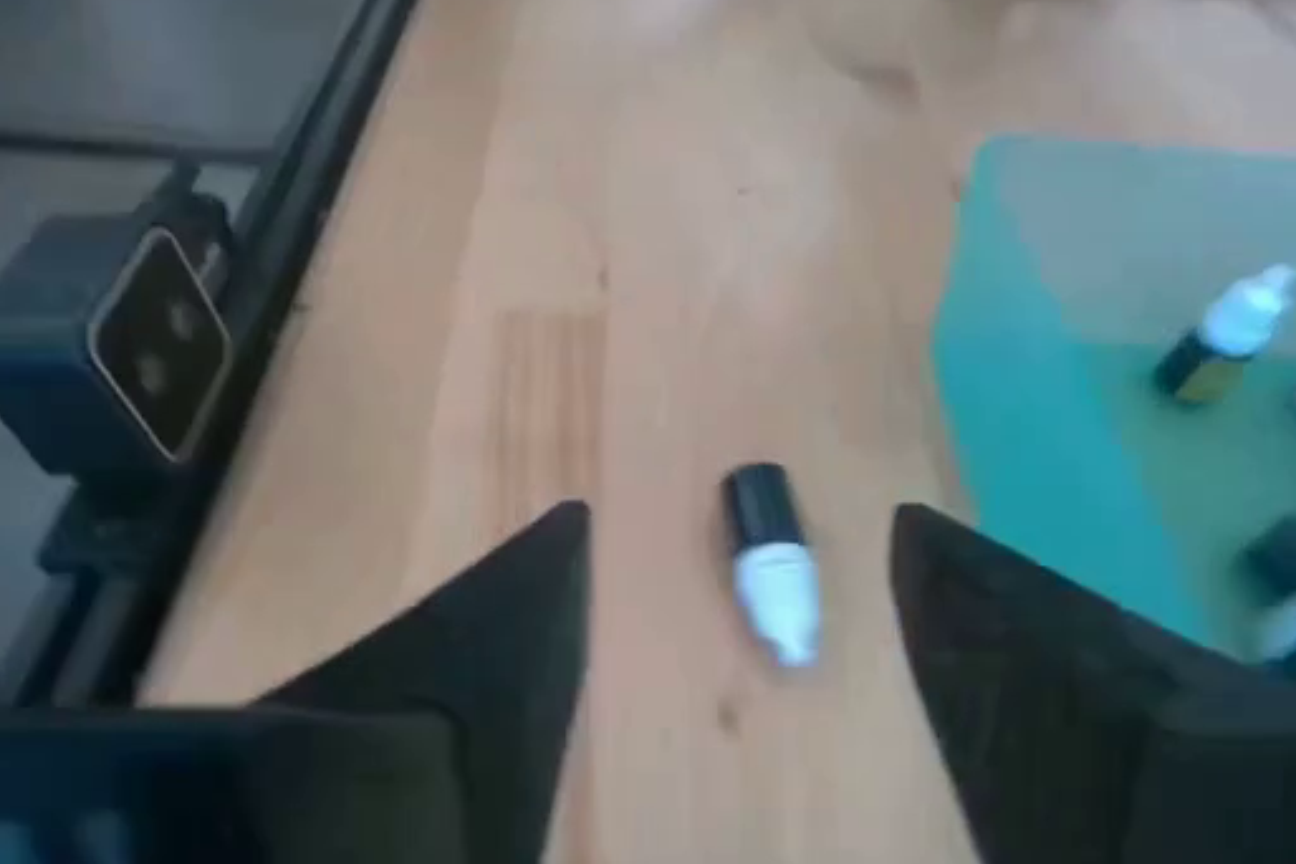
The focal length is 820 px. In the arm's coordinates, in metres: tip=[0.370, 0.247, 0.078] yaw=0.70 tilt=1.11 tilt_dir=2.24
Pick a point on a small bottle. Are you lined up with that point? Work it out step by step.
Small bottle: at (1201, 365)
Where the gripper would land if lowered straight down: (696, 775)
Gap right in the picture ~ 0.153 m
Gap up in the picture ~ 0.117 m
Picture right, in the arm's axes = (cos(yaw), sin(yaw)) = (cos(0.70), sin(0.70)) = (0.765, 0.644)
Picture up, in the arm's axes = (-sin(yaw), cos(yaw)) = (-0.644, 0.765)
Move = gap right * picture right + gap up * picture up = 0.153 * (0.765, 0.644) + 0.117 * (-0.644, 0.765) = (0.042, 0.188) m
New position = tip + move = (0.370, 0.247) + (0.042, 0.188) = (0.412, 0.435) m
Distance to move = sqrt(0.042**2 + 0.188**2) = 0.193 m
Lined up (within 0.02 m)? 0.193 >= 0.02, so no
